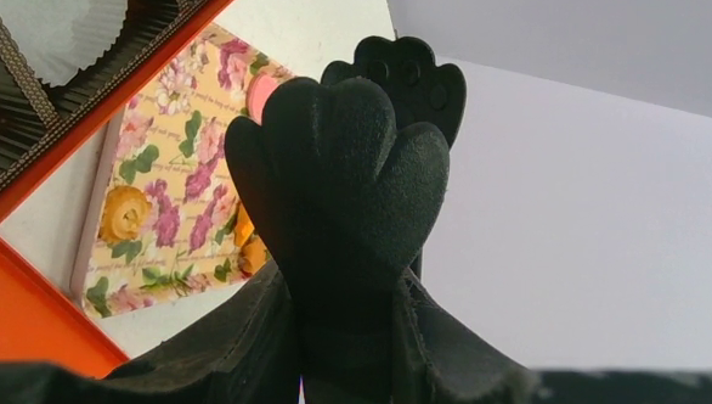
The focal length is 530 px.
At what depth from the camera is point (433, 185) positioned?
0.104m

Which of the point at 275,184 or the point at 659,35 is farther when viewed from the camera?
the point at 659,35

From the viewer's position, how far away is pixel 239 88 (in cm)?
45.6

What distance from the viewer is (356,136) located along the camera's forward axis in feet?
0.320

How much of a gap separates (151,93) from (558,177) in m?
0.656

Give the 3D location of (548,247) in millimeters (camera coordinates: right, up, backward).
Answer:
(294, -70, -797)

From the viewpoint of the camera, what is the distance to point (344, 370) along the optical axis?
0.125 meters

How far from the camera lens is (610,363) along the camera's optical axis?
28.98 inches

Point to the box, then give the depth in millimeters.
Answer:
(68, 113), 244 millimeters

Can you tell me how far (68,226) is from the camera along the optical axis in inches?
12.74

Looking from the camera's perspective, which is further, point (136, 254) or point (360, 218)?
point (136, 254)

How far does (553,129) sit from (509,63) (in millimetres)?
130

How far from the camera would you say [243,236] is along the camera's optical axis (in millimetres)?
531

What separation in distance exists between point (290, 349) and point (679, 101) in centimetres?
87.1

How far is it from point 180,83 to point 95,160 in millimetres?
86

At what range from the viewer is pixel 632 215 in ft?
2.579

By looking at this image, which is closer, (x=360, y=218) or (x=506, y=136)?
(x=360, y=218)

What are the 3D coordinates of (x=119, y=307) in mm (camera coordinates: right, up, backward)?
(-165, -74, -368)
